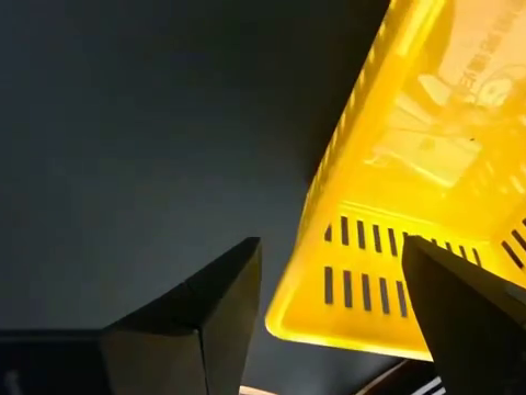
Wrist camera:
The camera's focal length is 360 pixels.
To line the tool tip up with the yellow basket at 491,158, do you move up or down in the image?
up
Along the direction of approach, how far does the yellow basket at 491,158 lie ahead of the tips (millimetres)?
40
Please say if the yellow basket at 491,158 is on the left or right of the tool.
right
